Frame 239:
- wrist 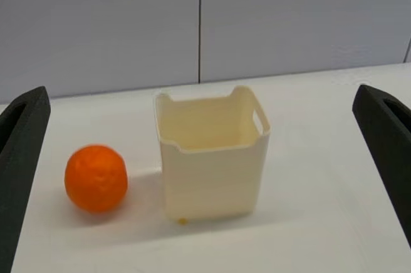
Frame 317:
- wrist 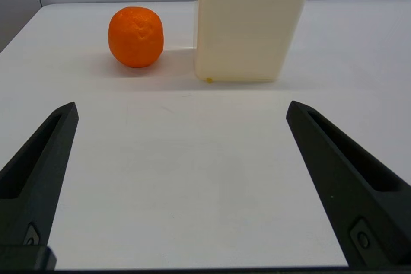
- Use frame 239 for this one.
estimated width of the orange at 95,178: 2.8 in
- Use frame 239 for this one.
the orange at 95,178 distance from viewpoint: 17.8 in
